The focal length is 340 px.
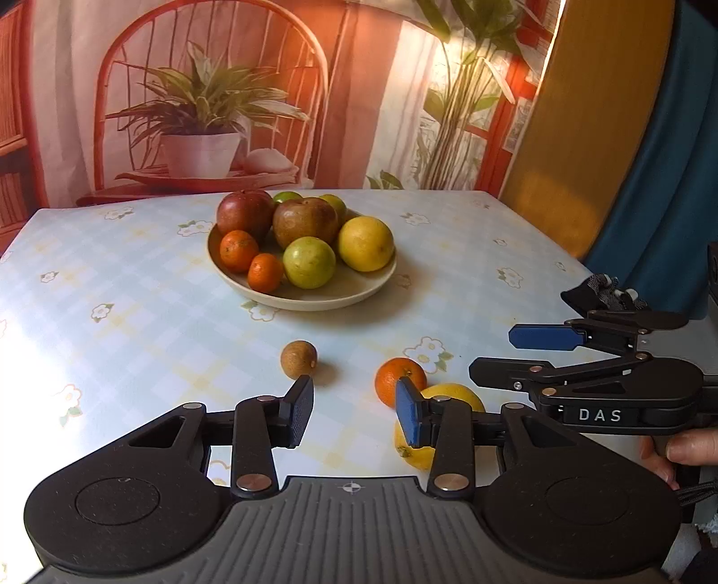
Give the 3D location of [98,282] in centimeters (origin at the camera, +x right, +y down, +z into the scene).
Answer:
(-24.1, -1.6, 24.6)

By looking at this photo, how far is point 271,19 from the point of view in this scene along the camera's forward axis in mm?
344

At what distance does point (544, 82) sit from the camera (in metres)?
0.530

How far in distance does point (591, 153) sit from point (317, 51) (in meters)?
0.639

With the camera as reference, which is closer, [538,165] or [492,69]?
[492,69]

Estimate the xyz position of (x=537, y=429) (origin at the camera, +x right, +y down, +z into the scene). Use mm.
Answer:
(51, 36, 78)

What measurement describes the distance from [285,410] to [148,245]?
0.297m

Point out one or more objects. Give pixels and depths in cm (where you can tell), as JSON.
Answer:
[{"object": "small brown fruit", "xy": [299, 358], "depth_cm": 20.9}, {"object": "yellow lemon", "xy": [454, 391]}, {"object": "table", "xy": [112, 314], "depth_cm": 22.3}, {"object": "cream bowl", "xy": [359, 294]}]

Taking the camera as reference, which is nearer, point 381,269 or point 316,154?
point 381,269

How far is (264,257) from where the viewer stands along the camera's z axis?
0.260 m

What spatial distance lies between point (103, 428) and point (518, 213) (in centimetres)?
87.1

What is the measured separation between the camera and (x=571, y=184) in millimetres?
645

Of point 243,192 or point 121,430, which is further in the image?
point 243,192

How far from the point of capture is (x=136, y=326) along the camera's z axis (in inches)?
8.73

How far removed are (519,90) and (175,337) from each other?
76.4cm

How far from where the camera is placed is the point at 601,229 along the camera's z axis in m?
0.666

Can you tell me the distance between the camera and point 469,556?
0.129 feet

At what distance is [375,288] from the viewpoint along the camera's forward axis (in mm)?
273
